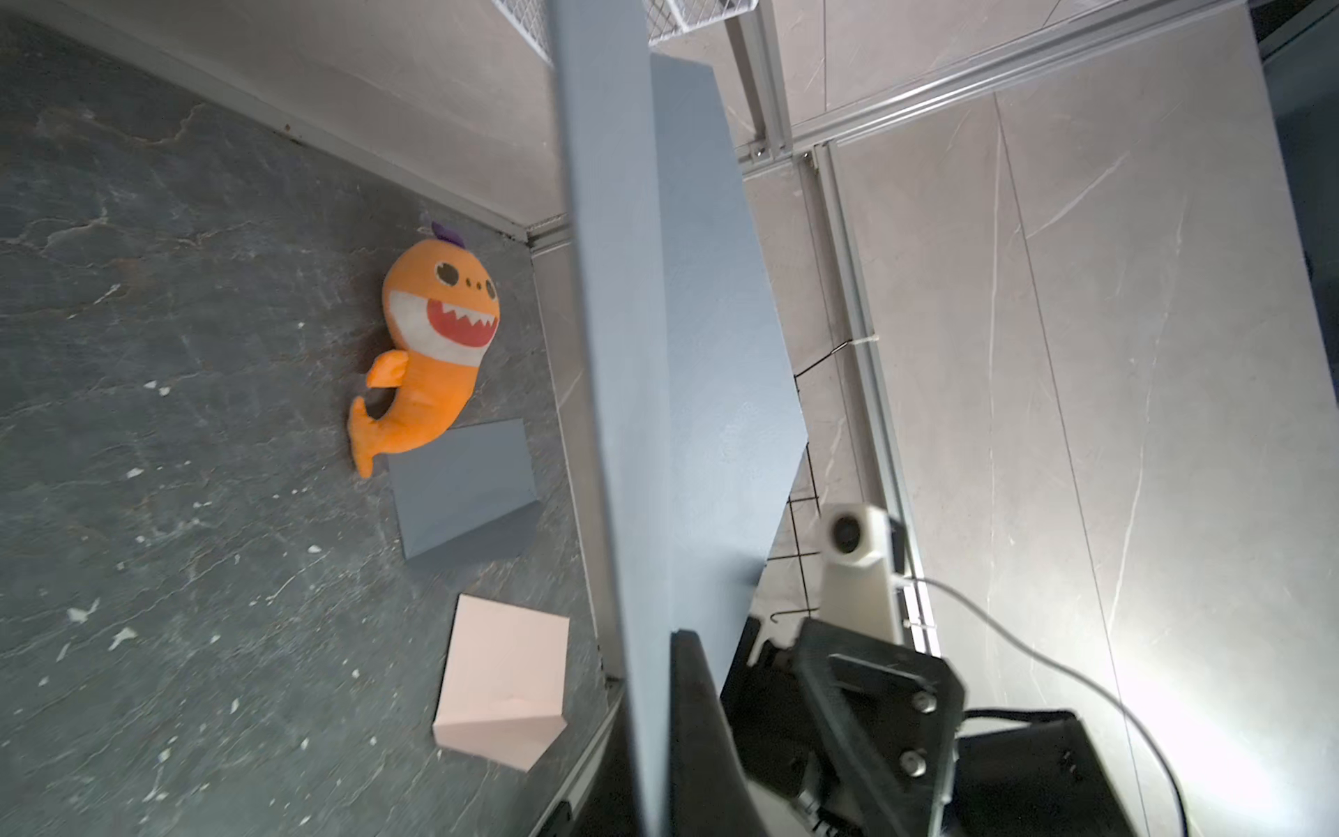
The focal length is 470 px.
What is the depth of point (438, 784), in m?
0.441
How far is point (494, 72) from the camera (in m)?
0.449
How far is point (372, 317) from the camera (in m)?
0.470
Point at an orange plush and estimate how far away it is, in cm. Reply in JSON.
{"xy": [439, 294], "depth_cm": 45.1}
